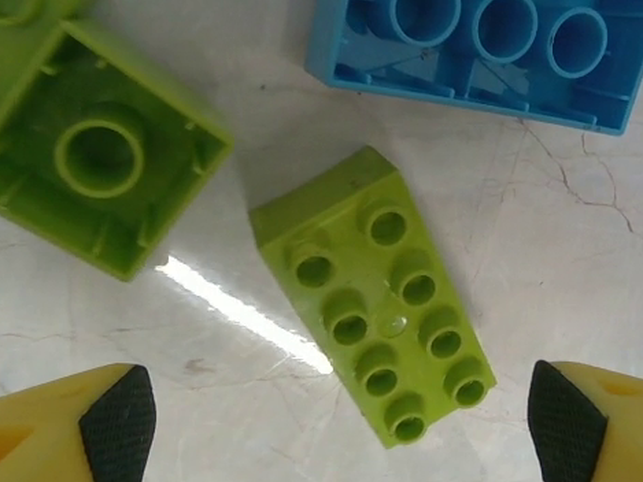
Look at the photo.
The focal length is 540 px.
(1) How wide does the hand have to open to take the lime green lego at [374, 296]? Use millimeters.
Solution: ~31 millimeters.
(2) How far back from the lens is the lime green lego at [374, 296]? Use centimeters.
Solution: ~11.2 centimeters.
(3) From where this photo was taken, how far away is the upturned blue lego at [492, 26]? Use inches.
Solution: ~4.0 inches.
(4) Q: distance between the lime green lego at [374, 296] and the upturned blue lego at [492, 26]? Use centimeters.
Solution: ~5.8 centimeters.
